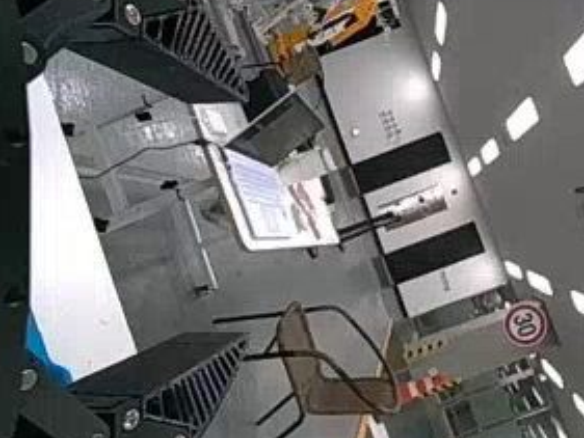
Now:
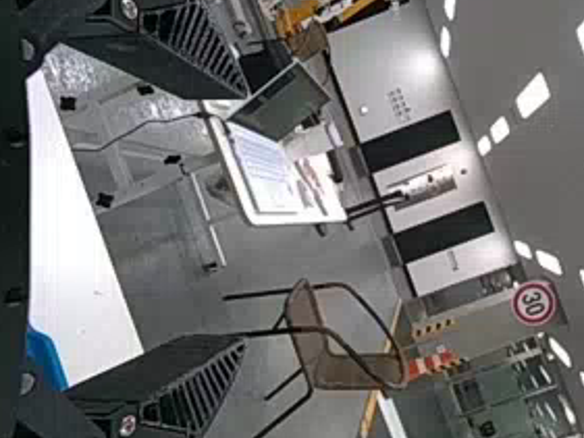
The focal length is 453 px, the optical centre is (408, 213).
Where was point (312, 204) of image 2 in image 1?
[306, 228]
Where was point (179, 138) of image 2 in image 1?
[177, 163]
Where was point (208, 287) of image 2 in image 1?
[200, 310]
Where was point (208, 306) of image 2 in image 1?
[200, 329]
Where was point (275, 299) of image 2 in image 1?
[267, 323]
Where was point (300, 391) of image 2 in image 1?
[292, 416]
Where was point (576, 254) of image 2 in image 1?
[567, 274]
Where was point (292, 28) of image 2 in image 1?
[285, 51]
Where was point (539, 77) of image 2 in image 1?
[528, 101]
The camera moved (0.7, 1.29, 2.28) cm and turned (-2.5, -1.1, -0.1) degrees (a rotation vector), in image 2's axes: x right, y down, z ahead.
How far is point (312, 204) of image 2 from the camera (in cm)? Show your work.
Same point in image 1: (306, 228)
Lens distortion: small
Corrected for the turn = (306, 228) rotated by (2.5, 1.1, 0.1) degrees = (315, 208)
Parallax in y = 208 - 204 = 4 px, too small to triangulate
Depth by eye ~ 163.3 cm
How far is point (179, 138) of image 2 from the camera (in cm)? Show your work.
Same point in image 1: (177, 163)
Lens distortion: small
Corrected for the turn = (177, 163) rotated by (2.5, 1.1, 0.1) degrees = (187, 143)
Parallax in x = 187 - 179 = 8 px, too small to triangulate
Depth by eye ~ 247.0 cm
